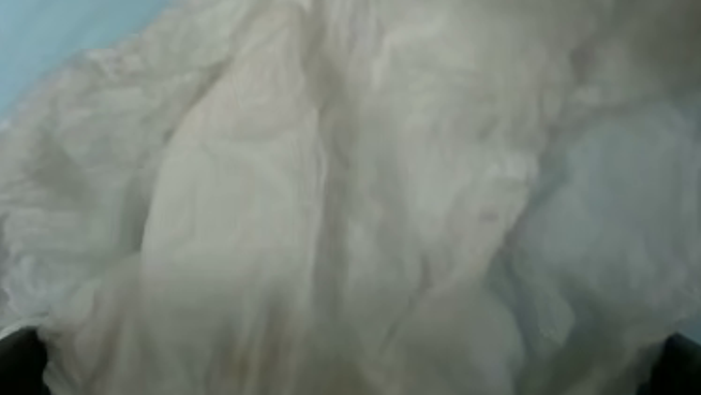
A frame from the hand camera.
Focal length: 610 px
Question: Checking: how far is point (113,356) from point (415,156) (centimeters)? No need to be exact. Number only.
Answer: 5

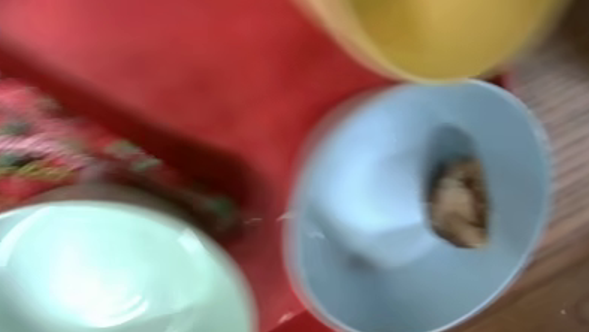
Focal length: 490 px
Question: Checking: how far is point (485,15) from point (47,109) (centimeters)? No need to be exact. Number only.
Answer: 16

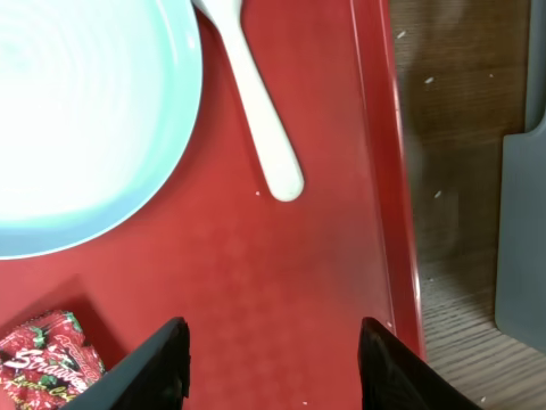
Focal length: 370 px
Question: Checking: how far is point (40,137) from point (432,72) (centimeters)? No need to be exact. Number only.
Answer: 24

